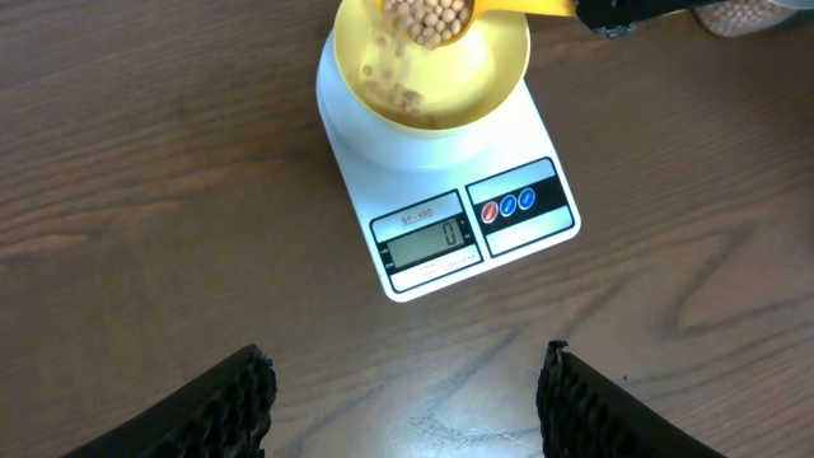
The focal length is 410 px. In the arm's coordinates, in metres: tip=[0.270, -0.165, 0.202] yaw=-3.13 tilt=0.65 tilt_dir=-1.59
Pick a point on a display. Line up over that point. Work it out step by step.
Display: at (430, 241)
Spot straight below the gripper: (401, 331)
Gap right in the picture ~ 0.020 m
Gap up in the picture ~ 0.064 m
Picture right, in the arm's axes = (cos(yaw), sin(yaw)) = (cos(-3.13), sin(-3.13)) = (-1.000, -0.012)
Picture up, in the arm's axes = (-sin(yaw), cos(yaw)) = (0.012, -1.000)
Move = gap right * picture right + gap up * picture up = 0.020 * (-1.000, -0.012) + 0.064 * (0.012, -1.000) = (-0.019, -0.064) m
New position = tip + move = (0.270, -0.165) + (-0.019, -0.064) = (0.251, -0.229) m
Distance to move = sqrt((-0.019)**2 + (-0.064)**2) = 0.067 m
Lined up before the move (within 0.02 m)? 0.067 >= 0.02, so no
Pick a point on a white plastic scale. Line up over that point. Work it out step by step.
White plastic scale: at (462, 197)
Spot straight below the gripper: (401, 331)
Gap right in the picture ~ 0.042 m
Gap up in the picture ~ 0.095 m
Picture right, in the arm's axes = (cos(yaw), sin(yaw)) = (cos(-3.13), sin(-3.13)) = (-1.000, -0.012)
Picture up, in the arm's axes = (-sin(yaw), cos(yaw)) = (0.012, -1.000)
Move = gap right * picture right + gap up * picture up = 0.042 * (-1.000, -0.012) + 0.095 * (0.012, -1.000) = (-0.041, -0.096) m
New position = tip + move = (0.270, -0.165) + (-0.041, -0.096) = (0.229, -0.261) m
Distance to move = sqrt((-0.041)**2 + (-0.096)**2) = 0.104 m
Lined up before the move (within 0.02 m)? 0.104 >= 0.02, so no
